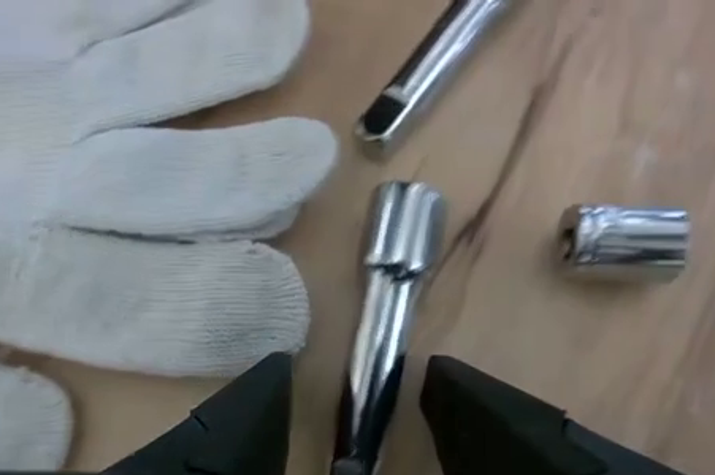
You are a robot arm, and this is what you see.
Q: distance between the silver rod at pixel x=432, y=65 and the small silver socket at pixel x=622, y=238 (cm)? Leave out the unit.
5.3

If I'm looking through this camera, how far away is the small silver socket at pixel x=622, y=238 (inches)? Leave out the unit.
3.7

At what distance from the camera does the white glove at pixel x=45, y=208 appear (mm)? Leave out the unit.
106

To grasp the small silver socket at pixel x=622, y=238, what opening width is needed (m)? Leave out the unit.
0.014

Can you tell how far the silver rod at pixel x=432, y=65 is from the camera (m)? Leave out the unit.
0.110

